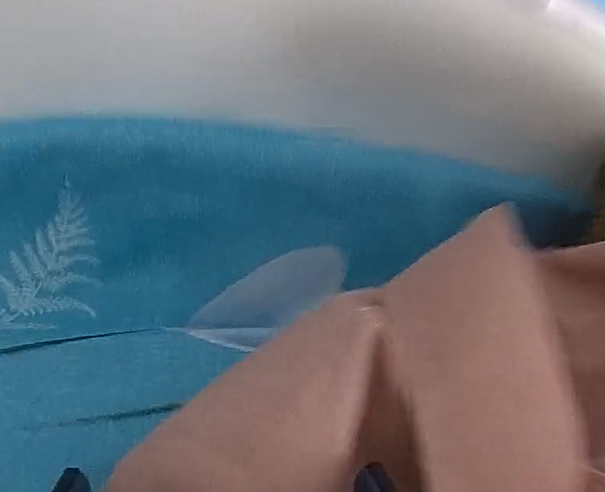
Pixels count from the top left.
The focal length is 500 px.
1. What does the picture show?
A close view of a crumpled pinkish-tan cloth on blue fabric with a pale leaf print, with a whitish, soft-looking surface behind and two dark gripper tips at the bottom edge.
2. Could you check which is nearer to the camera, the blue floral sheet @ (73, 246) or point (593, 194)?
The blue floral sheet @ (73, 246), it seems.
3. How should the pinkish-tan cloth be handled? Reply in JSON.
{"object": "pinkish-tan cloth", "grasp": "pinch a raised fold", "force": "gentle", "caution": "avoid catching the fabric underneath"}
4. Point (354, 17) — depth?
Point (354, 17) sits about 188 millimeters away.
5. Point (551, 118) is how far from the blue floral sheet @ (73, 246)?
My estimate is 250 millimeters.
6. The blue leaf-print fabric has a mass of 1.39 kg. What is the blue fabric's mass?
1.39 kg
